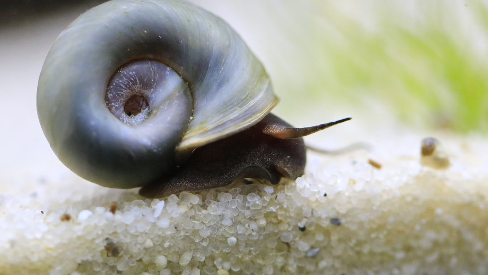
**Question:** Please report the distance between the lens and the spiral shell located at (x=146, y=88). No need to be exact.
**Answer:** The camera's distance to the spiral shell located at (x=146, y=88) comes out to 0.03 meters.

